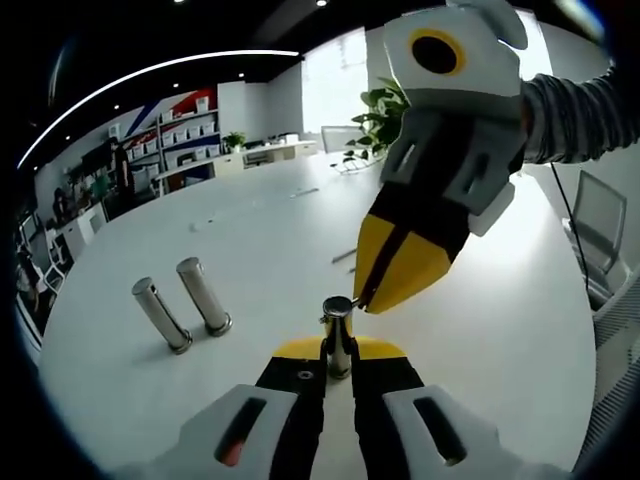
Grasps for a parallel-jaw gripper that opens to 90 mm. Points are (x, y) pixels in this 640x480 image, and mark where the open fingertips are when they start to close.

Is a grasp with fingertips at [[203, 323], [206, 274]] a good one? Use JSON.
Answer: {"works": true}

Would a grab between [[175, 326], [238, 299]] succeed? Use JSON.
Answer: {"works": false, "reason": "slips"}

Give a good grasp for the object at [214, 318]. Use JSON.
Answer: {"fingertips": [[181, 309], [225, 285]]}

